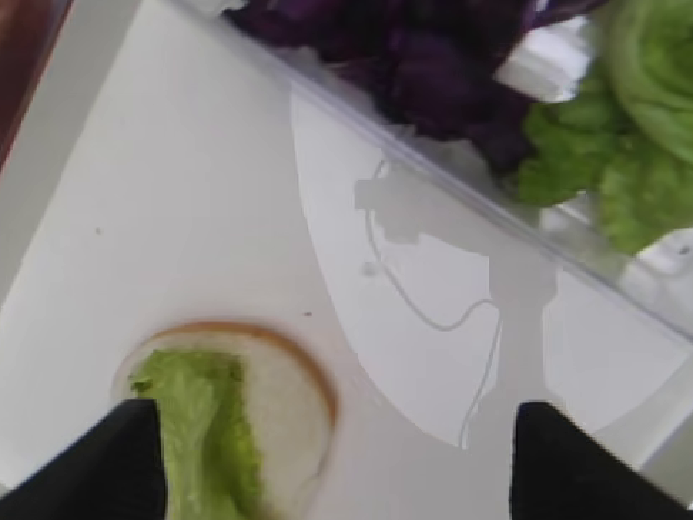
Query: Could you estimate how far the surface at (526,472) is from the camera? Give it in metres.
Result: 0.11 metres
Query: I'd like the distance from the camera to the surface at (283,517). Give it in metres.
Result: 0.26 metres
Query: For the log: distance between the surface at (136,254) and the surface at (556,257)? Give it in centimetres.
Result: 15 centimetres
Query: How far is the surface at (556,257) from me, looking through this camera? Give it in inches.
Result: 9 inches
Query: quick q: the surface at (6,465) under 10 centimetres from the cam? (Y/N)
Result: N
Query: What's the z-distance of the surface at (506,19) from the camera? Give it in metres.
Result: 0.20 metres
